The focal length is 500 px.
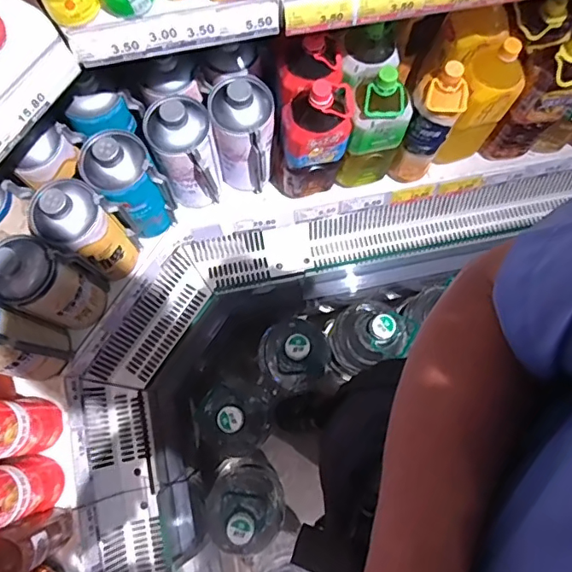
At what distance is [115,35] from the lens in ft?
2.083

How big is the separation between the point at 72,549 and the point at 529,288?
86.8cm

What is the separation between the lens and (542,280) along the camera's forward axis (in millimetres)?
281

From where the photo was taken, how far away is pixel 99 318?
3.074ft

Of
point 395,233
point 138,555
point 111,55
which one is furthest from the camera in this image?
point 395,233

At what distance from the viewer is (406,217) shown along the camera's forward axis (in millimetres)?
1083

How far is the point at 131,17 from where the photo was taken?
62.4 centimetres

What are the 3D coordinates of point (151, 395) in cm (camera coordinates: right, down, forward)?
(-25.8, 21.0, 96.7)

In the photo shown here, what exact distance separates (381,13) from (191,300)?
2.097 ft

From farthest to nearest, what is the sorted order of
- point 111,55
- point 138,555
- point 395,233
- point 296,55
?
1. point 395,233
2. point 138,555
3. point 296,55
4. point 111,55

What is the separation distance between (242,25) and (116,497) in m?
0.824

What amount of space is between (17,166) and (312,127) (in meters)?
0.470

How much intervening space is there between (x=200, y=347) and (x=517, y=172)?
0.838m

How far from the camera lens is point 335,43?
0.813 meters

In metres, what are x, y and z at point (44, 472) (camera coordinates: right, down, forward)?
(-0.407, 0.315, 0.851)

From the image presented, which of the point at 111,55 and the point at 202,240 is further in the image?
the point at 202,240

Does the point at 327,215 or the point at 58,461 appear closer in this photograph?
the point at 58,461

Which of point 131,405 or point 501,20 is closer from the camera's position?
point 501,20

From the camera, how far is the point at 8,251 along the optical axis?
0.706 meters

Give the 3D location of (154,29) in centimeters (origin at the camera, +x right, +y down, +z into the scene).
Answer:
(-16.7, -32.5, 64.0)

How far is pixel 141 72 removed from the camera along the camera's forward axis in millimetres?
808

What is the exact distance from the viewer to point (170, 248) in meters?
0.996

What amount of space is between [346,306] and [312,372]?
0.190 meters
